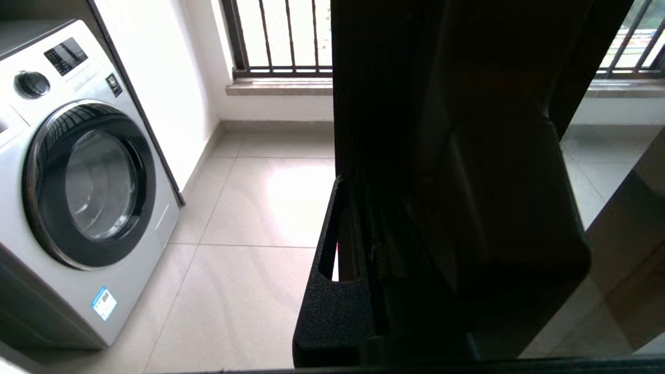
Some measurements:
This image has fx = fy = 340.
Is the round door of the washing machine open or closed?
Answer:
The round door is closed.
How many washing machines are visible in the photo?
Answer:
There is one washing machine visible.
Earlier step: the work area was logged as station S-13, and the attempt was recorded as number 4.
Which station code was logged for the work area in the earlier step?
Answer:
Station S-13
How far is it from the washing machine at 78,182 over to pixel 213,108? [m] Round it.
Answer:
They're about 1.1 m apart.
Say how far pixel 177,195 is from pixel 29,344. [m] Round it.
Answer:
approx 0.7 m
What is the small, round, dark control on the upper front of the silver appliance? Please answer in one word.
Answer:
Knob
